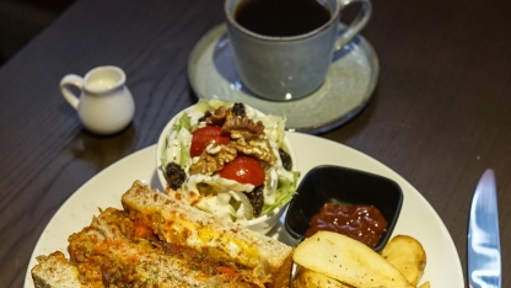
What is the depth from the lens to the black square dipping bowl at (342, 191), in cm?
54.4
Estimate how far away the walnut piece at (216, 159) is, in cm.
52.9
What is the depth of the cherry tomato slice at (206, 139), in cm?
54.4
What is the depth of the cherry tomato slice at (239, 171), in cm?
52.4
